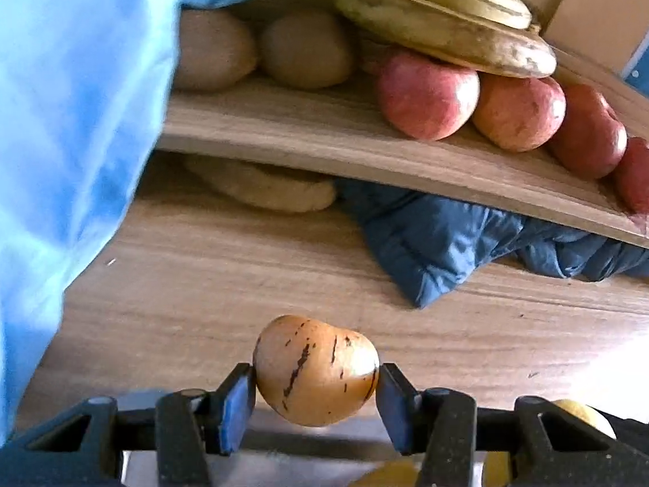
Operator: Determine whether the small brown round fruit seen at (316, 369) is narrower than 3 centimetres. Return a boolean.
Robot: False
